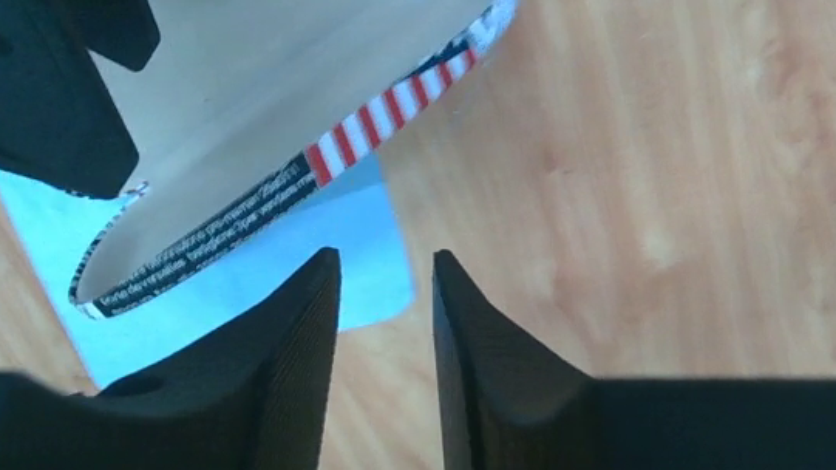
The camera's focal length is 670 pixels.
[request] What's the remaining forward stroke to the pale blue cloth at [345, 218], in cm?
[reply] Around 7.4 cm
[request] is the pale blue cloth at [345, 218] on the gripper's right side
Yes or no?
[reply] No
